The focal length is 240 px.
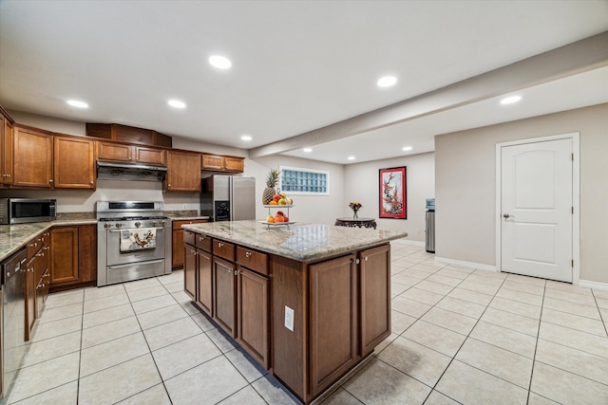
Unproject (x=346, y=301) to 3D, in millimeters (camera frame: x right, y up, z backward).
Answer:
(280, -654, -1616)

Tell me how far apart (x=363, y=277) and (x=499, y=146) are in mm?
3720

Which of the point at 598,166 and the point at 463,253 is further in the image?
the point at 463,253

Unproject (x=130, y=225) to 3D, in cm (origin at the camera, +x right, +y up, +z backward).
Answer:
(-258, -34, -364)

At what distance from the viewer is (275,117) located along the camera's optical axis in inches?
141

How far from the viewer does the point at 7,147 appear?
2.74 metres

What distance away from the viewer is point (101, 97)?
9.39 ft

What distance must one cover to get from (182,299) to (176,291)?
33cm

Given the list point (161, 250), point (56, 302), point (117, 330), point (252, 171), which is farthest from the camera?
point (252, 171)

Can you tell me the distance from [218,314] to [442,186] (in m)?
4.25

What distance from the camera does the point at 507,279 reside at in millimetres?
3600

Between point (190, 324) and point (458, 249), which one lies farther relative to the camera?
point (458, 249)

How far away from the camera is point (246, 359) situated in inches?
73.8

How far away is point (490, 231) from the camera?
4004 millimetres

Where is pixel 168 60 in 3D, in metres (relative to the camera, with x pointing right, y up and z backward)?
(-1.19, 1.25, -2.14)

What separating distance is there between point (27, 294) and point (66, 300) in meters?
1.25

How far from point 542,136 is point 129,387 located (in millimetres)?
5439

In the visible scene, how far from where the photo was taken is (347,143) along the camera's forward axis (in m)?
5.20

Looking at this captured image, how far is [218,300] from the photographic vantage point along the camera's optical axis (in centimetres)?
219

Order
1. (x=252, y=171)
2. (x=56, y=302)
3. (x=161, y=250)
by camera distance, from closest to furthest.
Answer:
(x=56, y=302) → (x=161, y=250) → (x=252, y=171)

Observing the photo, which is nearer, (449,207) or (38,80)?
(38,80)

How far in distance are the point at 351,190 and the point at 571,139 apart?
16.8 ft

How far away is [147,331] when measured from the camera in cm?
226
